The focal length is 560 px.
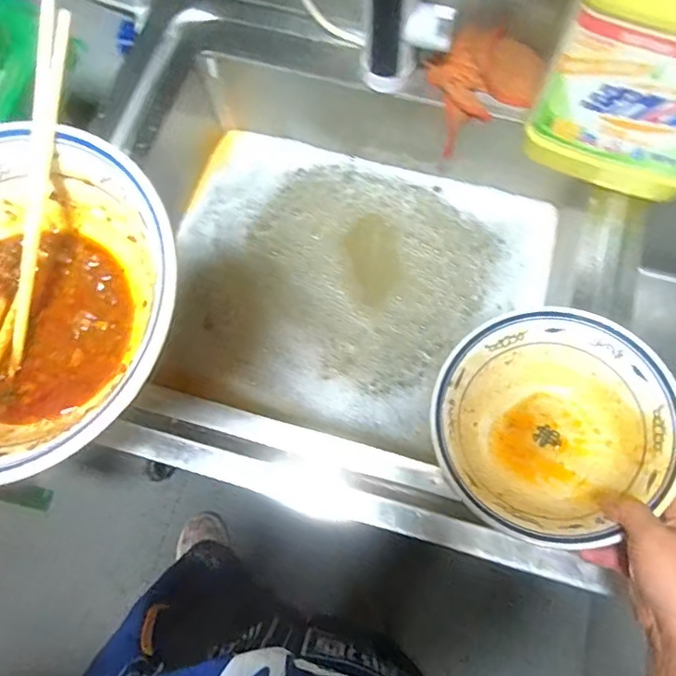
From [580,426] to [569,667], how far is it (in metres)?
0.919

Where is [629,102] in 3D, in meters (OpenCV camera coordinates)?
(0.257, -0.207, 0.489)

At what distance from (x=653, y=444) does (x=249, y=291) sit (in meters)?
0.480

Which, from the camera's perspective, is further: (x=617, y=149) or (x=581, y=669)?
(x=581, y=669)

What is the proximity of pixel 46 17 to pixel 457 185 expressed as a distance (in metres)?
0.577

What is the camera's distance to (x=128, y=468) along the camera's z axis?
1.213 meters

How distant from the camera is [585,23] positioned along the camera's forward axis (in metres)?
0.446

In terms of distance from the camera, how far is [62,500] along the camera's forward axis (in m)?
1.190

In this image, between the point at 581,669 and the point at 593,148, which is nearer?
the point at 593,148

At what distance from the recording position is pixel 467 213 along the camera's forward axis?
0.768 m

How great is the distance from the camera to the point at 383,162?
791 mm

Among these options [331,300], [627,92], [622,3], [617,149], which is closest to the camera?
[622,3]

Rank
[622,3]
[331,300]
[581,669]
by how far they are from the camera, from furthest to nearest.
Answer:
[581,669], [331,300], [622,3]

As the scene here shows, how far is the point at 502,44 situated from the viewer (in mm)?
618

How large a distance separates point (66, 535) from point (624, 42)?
1280mm

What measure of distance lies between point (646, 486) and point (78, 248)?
44.8 cm

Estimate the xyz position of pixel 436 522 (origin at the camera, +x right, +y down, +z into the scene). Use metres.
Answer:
(0.093, 0.174, 0.526)

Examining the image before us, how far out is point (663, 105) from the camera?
0.479 meters

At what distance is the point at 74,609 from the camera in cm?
120.5

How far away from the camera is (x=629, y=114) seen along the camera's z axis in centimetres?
49.8

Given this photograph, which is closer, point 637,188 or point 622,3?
point 622,3

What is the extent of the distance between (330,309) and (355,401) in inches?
4.88

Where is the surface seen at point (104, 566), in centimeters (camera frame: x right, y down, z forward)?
(-50.1, 49.2, 121.8)
